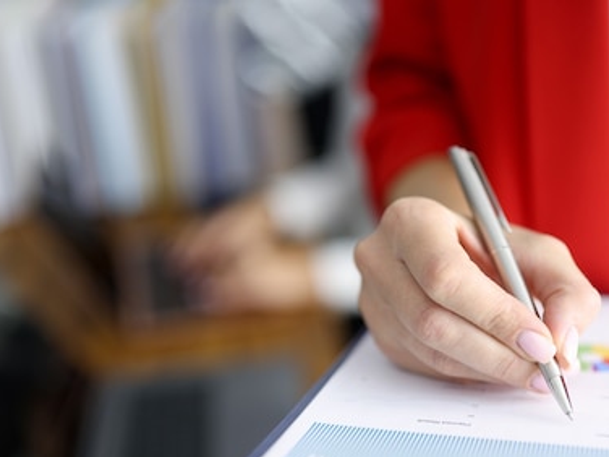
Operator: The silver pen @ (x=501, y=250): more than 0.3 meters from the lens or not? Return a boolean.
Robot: true
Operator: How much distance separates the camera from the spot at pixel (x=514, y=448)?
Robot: 0.413 meters
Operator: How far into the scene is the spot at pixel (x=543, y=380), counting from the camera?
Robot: 0.427 meters
